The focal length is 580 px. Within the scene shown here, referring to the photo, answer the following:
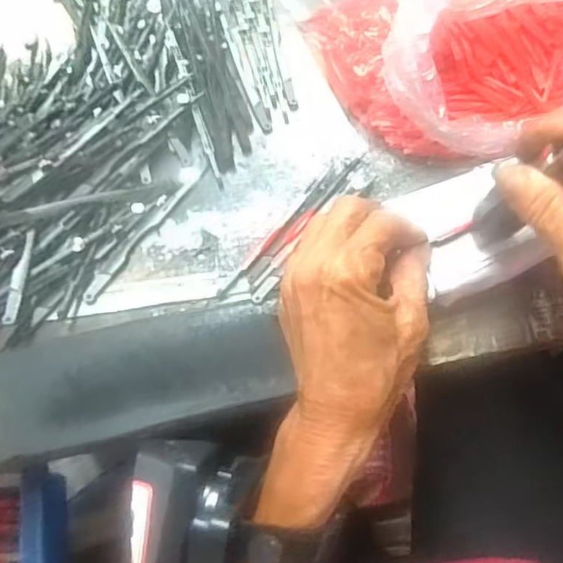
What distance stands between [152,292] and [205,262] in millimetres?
35

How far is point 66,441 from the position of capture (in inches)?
13.25

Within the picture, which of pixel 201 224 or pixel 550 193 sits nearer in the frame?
pixel 550 193

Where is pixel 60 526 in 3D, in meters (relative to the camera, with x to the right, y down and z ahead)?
(-0.148, 0.170, 0.438)

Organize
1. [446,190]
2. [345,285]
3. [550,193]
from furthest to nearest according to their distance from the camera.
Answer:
[446,190] > [345,285] > [550,193]

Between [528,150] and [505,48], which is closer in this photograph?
[528,150]

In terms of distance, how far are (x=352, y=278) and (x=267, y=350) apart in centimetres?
10.8

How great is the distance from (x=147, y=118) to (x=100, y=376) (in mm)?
161

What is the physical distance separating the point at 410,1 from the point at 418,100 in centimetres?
5.4

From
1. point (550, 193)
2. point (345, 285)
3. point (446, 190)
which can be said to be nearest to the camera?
point (550, 193)

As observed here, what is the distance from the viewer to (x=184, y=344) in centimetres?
33.7

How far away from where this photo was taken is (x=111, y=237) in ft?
1.22

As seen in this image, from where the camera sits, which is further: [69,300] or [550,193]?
[69,300]

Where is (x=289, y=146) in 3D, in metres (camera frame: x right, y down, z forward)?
(0.008, -0.089, 0.384)

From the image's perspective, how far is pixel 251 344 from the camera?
0.34 metres

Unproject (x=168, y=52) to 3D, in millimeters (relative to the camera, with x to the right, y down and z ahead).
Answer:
(-69, -148, 389)

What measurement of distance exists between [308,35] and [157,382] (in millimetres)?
252

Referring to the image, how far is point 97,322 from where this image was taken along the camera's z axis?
1.196ft

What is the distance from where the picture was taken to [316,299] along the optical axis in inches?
9.91

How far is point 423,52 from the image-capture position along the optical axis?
305 millimetres

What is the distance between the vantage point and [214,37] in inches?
15.27

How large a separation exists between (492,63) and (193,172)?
0.676 ft

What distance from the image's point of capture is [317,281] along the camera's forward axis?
0.819 feet
